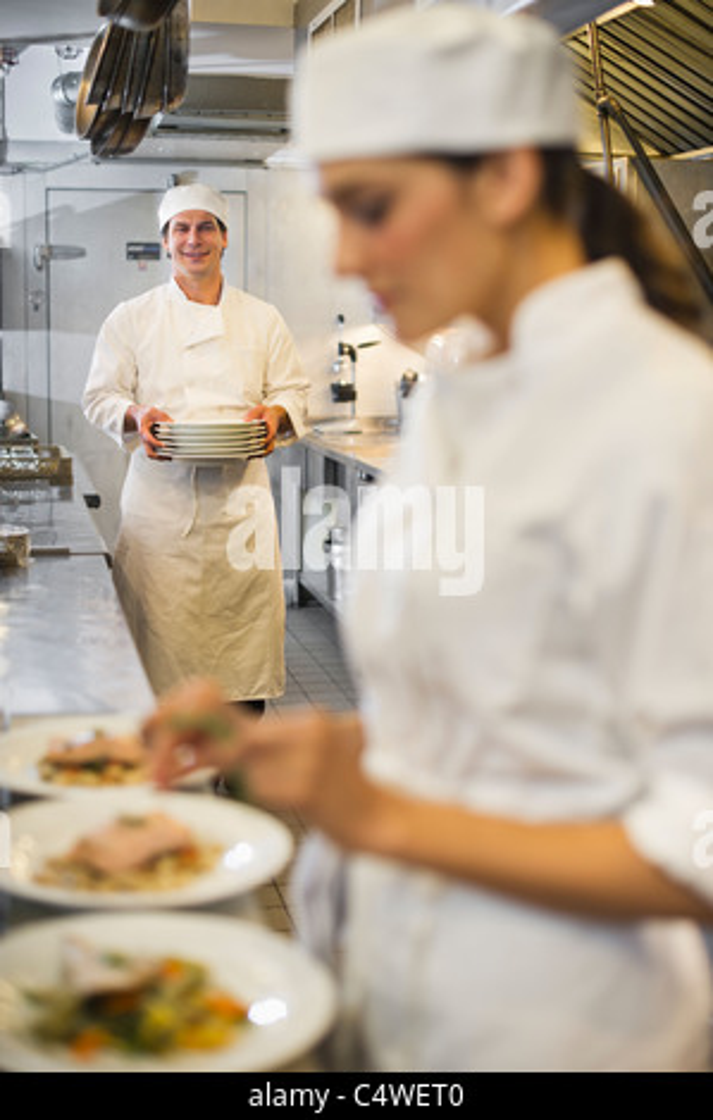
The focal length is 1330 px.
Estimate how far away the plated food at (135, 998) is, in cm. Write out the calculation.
Opposite edges: (25, 989), (242, 1031)
Actual span ≈ 14.8 cm
Apparent span = √((242 − 25)² + (1031 − 989)²) = 221 px
Distance = focal length × actual span ÷ apparent span = 1330 × 14.8 ÷ 221 = 89.1 cm
